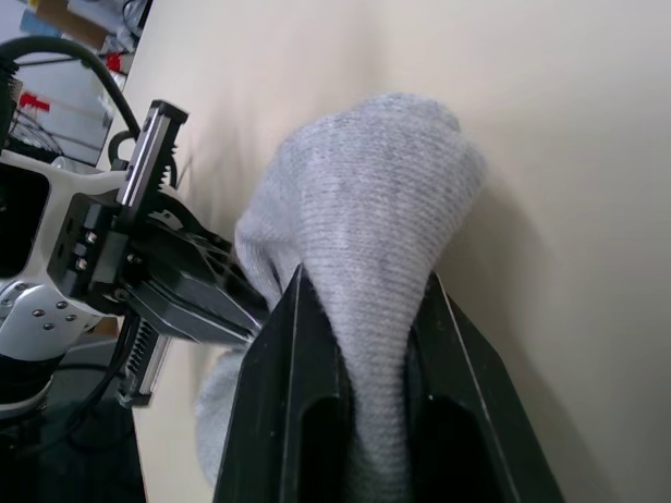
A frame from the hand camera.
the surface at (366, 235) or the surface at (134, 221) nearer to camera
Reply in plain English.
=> The closer one is the surface at (366, 235).
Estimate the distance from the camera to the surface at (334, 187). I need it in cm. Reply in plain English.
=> That's 6.8 cm.
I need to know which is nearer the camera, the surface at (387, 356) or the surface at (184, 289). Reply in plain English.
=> The surface at (387, 356), I think.
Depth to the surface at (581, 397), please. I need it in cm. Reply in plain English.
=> Its depth is about 7.9 cm.
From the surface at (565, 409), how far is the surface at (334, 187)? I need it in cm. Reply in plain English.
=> 6.0 cm
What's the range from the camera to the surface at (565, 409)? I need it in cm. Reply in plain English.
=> Roughly 8.0 cm from the viewpoint.
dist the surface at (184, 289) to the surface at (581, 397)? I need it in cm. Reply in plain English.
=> Just about 11.7 cm.
